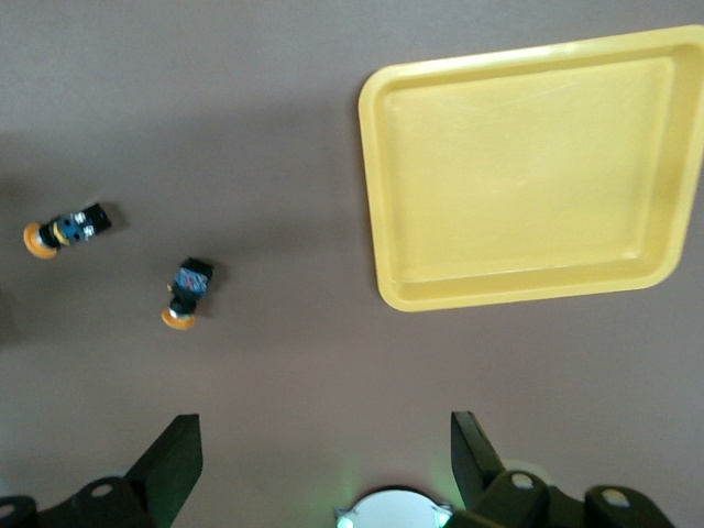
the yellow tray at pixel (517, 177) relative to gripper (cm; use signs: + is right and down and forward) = 19.0, -12.0, 30.9
